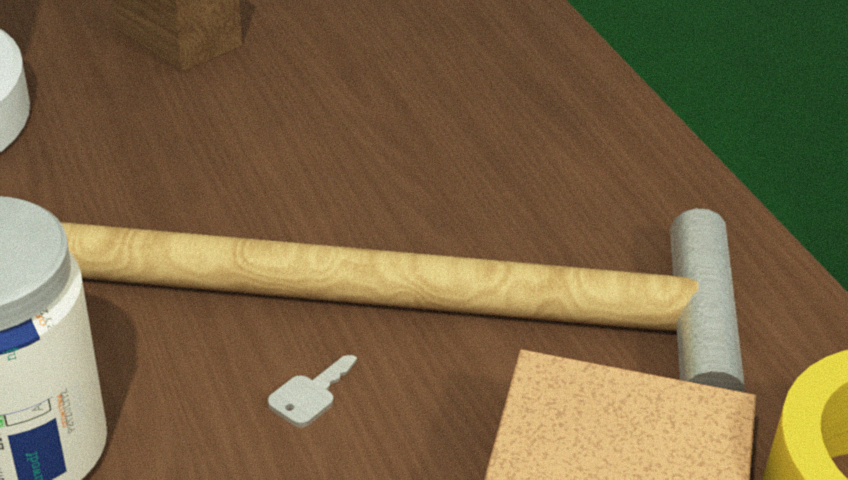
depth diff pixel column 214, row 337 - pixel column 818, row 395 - 8.3 centimeters.
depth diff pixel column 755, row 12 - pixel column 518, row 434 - 211.5 centimeters.
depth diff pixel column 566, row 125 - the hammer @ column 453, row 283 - 13.7 centimeters.
